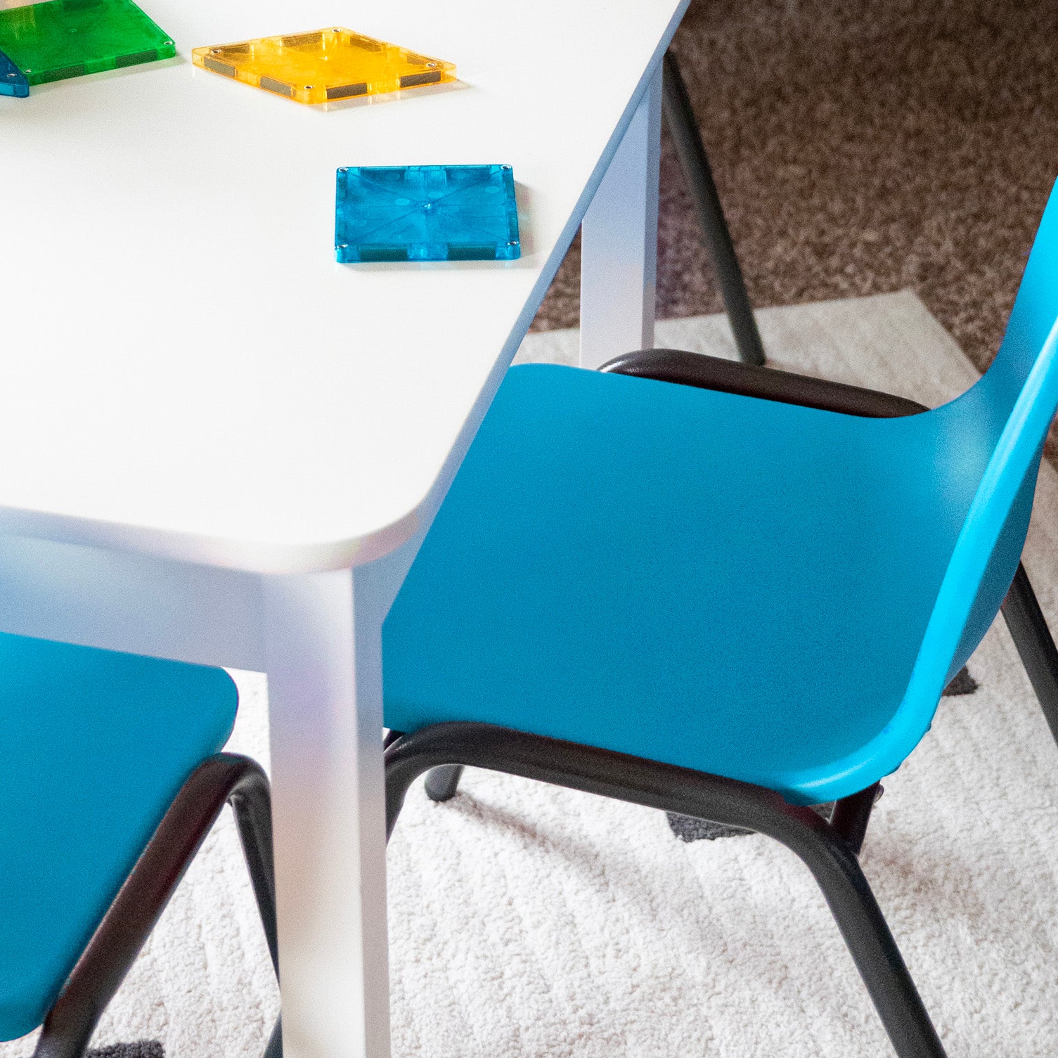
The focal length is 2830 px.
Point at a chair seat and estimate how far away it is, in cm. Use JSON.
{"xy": [683, 571], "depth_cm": 134.8}
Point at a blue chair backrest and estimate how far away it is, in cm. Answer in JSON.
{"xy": [1047, 351], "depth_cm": 113.8}
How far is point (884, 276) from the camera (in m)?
2.084
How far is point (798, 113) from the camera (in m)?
2.309
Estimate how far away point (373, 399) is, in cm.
114.8
